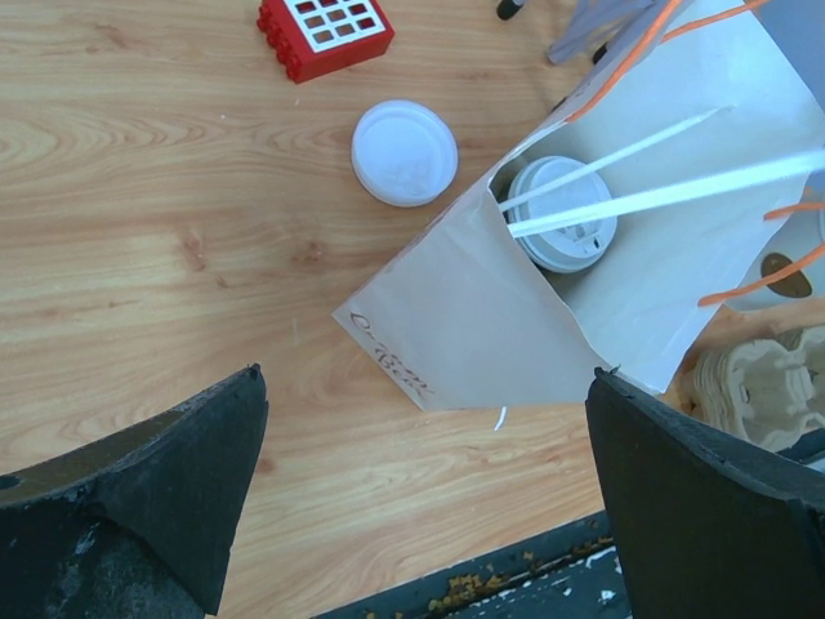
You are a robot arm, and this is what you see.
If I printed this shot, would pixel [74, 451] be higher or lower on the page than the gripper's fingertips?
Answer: lower
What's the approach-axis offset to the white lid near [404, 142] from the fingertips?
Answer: 34.1 centimetres
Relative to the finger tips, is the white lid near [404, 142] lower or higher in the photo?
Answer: higher
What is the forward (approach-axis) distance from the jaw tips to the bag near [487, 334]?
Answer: 9.3 centimetres
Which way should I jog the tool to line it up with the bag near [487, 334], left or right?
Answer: right
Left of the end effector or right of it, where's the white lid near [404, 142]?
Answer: left
